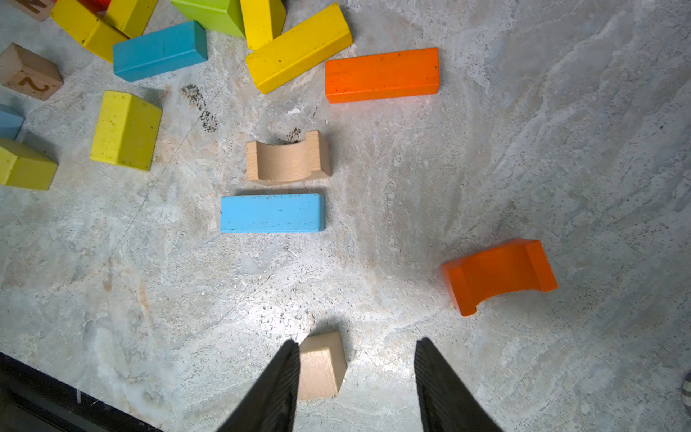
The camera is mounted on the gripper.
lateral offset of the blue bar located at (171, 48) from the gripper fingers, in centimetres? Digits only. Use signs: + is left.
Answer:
16.7
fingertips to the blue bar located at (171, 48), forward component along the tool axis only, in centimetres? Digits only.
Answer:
20.0
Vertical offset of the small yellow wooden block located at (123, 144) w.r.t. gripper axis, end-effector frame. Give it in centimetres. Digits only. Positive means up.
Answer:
4.5
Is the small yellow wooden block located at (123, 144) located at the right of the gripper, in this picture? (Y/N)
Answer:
N
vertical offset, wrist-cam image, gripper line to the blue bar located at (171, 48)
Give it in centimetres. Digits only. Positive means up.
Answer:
11.6
